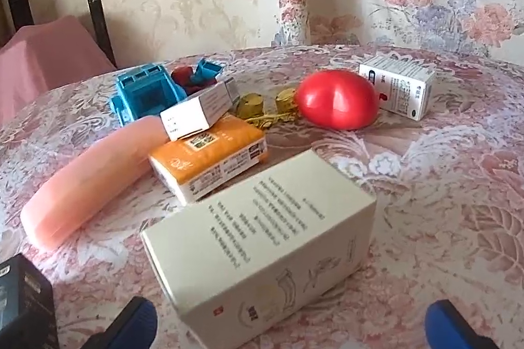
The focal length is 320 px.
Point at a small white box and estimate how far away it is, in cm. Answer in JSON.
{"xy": [247, 255], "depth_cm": 12.0}
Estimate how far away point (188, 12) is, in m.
0.650
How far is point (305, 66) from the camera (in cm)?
37.4
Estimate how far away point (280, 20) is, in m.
0.528
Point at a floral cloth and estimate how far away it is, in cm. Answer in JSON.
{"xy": [512, 202], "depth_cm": 19.1}
